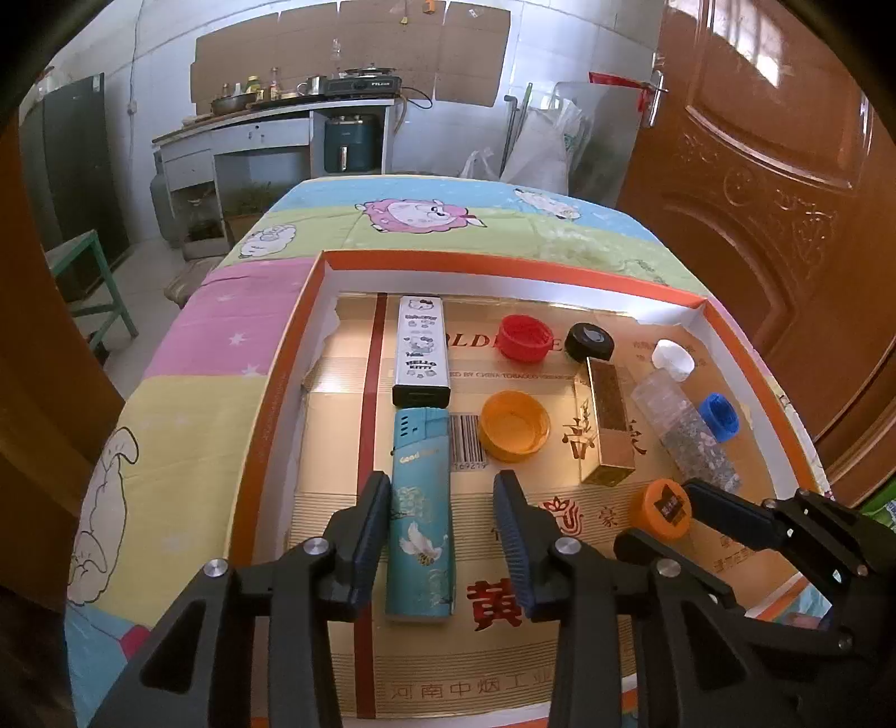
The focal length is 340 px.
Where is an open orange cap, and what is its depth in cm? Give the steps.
Pixel: (514, 427)
Edges: (514, 390), (514, 463)
Apparent size = 463 - 390 = 73 px
Actual size ~ 3.1 cm
Distance from the camera = focal length * actual size / apparent size = 340 * 3.1 / 73 = 14.4 cm
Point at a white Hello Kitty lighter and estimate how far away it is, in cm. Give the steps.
Pixel: (421, 350)
Edges: (396, 352), (446, 352)
Apparent size = 446 - 396 = 50 px
Actual size ~ 2.3 cm
Distance from the camera = focal length * actual size / apparent size = 340 * 2.3 / 50 = 15.6 cm
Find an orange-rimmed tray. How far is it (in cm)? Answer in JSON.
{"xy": [504, 264], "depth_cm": 20.3}
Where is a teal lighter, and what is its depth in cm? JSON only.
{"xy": [421, 510], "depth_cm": 11.2}
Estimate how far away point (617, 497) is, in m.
0.135
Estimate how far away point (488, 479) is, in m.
0.136
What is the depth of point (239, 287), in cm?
21.0
